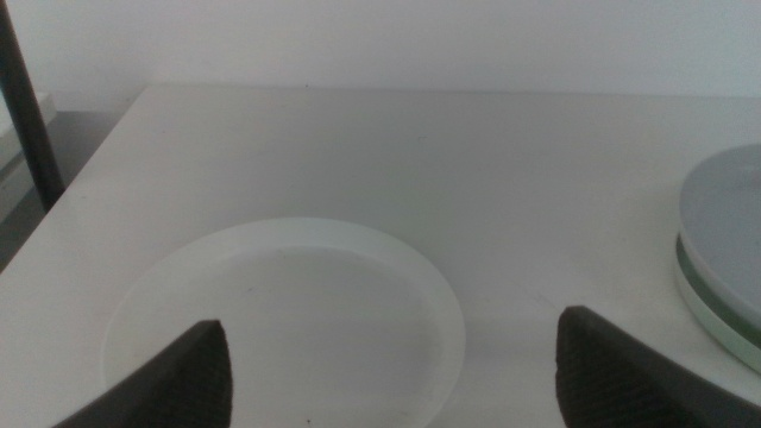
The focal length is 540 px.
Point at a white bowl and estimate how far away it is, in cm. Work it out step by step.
Pixel: (285, 315)
Opposite edges: (111, 322), (463, 322)
Size in the image = 463 - 111 = 352 px
Real size ≈ 20.0 cm
Depth = focal length * real size / size in the image = 540 * 20.0 / 352 = 30.7 cm
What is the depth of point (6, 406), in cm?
26.8
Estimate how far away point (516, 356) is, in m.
0.312
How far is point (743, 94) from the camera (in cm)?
64.4
